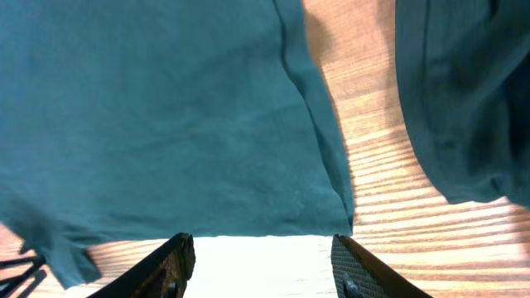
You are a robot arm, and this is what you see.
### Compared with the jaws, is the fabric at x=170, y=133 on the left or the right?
left

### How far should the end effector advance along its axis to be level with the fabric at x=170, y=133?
0.152 meters

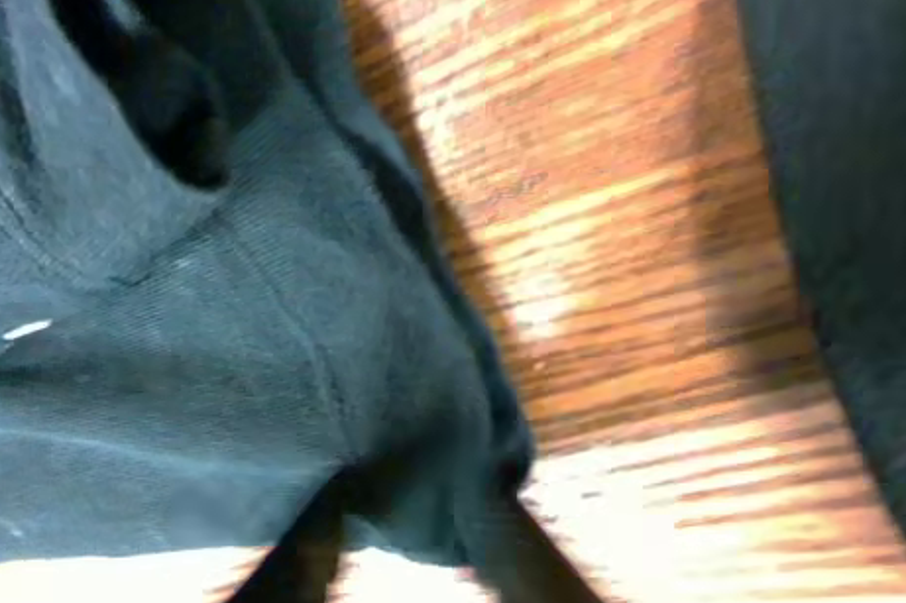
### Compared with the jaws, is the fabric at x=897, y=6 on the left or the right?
right

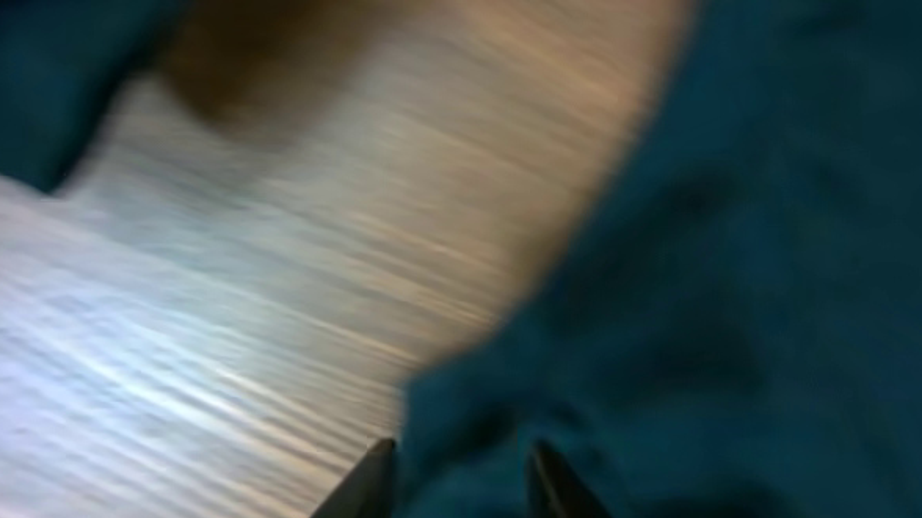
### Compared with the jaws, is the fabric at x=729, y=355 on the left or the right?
right

